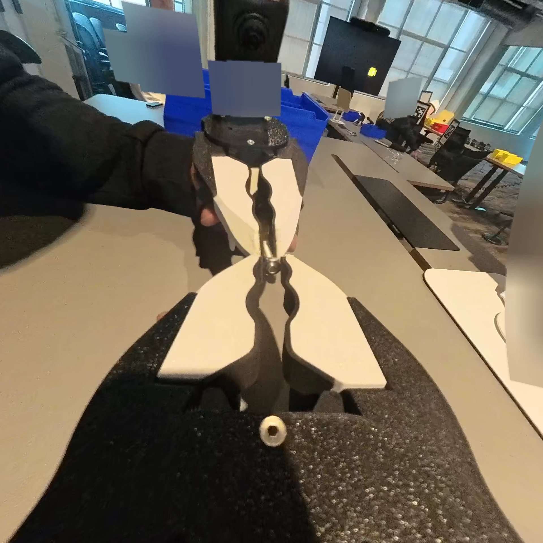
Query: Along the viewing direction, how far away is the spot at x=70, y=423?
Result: 133 millimeters
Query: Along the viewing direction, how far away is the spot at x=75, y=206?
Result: 264 millimeters
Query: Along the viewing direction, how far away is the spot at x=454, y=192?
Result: 3883 millimeters
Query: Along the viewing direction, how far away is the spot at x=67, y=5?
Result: 2712 millimeters
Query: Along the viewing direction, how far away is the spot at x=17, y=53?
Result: 359 millimeters
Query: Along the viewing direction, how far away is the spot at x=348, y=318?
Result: 82 millimeters
